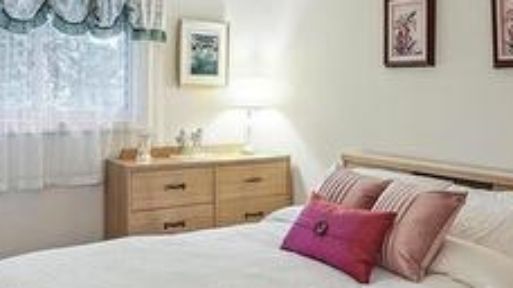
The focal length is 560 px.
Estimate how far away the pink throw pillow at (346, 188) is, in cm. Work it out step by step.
Opposite edges: (312, 197), (390, 180)
Actual size ≈ 36.7 cm
Apparent size = √((390 - 312)² + (197 - 180)²) = 80 px
Distance = focal length · actual size / apparent size = 560 · 36.7 / 80 = 256.9 cm
